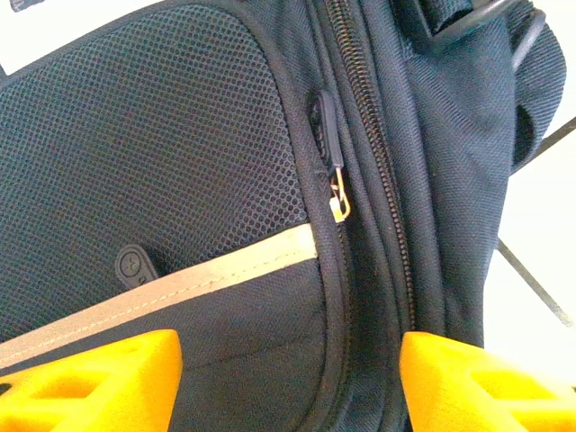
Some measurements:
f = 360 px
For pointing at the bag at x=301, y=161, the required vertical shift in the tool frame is up.
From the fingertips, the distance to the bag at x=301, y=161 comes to 5 cm.
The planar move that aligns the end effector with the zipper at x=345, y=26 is 2 cm to the right and 8 cm up.
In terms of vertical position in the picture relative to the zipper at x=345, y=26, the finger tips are further down.
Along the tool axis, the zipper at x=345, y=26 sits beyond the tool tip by 5 cm.
